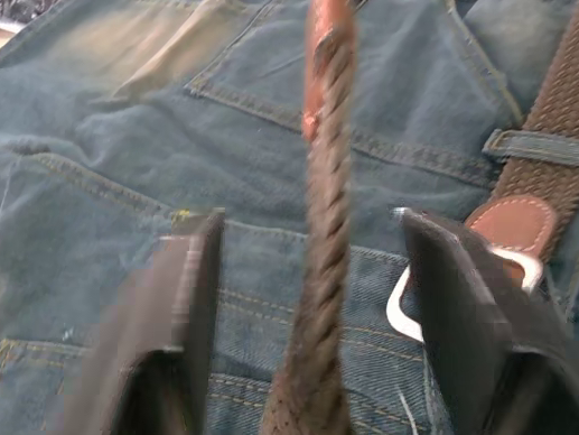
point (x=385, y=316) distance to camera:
17.4 centimeters
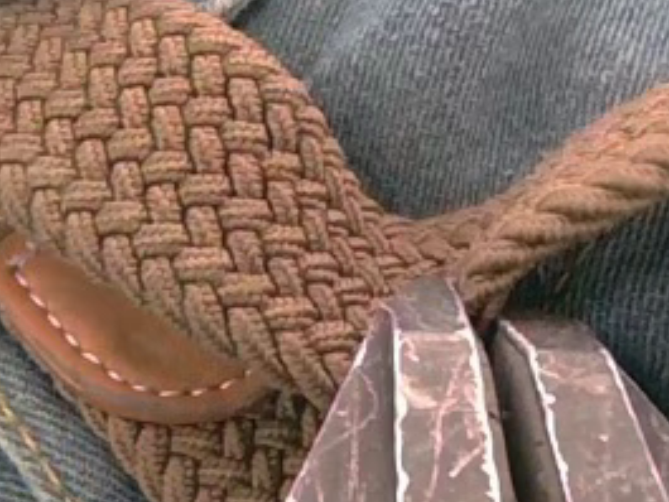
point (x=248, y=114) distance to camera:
10.9 centimeters
